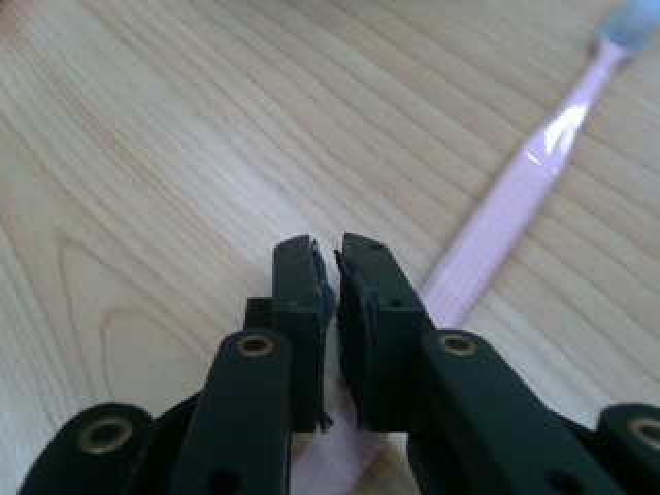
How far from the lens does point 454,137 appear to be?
136mm

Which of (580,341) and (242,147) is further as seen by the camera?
(242,147)

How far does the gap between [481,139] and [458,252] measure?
1.49 inches

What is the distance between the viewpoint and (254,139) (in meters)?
0.14

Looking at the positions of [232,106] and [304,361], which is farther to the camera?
[232,106]

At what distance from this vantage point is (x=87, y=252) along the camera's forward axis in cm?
12.1

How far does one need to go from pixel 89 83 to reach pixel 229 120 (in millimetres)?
55

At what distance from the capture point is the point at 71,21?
6.40 inches

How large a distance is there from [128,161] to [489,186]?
0.11 m

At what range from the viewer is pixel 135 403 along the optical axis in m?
0.10

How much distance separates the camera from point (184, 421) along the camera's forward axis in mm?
62

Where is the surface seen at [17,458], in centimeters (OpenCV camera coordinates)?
(-7.4, 5.0, 9.9)

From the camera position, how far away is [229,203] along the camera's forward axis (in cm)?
12.8

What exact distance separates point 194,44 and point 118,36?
0.03 meters

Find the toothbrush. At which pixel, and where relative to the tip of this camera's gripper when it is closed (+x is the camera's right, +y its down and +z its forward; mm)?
[512,194], offset (52, -21, 15)

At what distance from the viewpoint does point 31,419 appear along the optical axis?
0.337 ft

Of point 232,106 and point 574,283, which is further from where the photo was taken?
point 232,106

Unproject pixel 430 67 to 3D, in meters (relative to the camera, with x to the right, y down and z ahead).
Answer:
(0.032, -0.058, 0.148)
